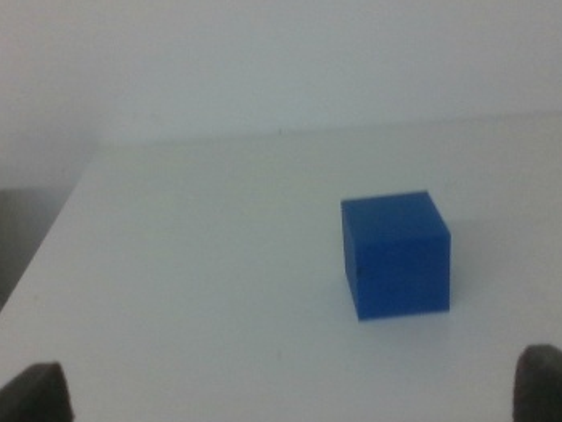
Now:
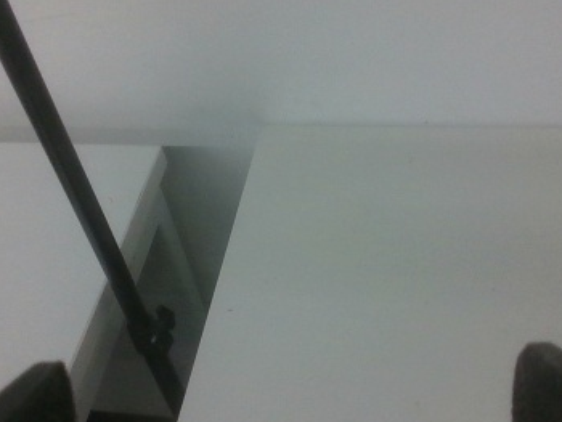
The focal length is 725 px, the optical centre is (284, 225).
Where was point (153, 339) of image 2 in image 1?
out of view
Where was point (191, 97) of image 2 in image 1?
[10, 117]
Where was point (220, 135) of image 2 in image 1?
[46, 167]
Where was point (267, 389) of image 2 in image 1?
[64, 364]
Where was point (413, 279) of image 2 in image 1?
[258, 247]
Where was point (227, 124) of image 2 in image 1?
[53, 151]
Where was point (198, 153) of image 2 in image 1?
[21, 194]
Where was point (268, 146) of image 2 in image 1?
[98, 164]
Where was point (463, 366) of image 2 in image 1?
[318, 311]
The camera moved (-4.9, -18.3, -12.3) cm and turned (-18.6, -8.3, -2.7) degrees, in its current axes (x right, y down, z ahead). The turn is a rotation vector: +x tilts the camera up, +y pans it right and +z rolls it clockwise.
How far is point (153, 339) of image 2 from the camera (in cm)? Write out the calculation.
Match in image 1: out of view, so can't triangulate
Depth by eye ≈ 66.2 cm
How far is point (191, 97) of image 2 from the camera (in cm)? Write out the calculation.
Match in image 1: (10, 117)
Lens distortion: small
Corrected for the turn = (10, 117) rotated by (18.6, 8.3, 2.7) degrees = (114, -146)
Disparity in y = -146 - 97 = -243 px
Pixels from centre = -146 - 225 = -371 px
Depth = (focal length * move down - pixels from centre * move ahead) / disparity = (725 * (-18.3) - (-371) * (-12.3)) / (-243) = (-13267.5 - 4563.3) / (-243) = -17830.8 / (-243) = 73.4 cm
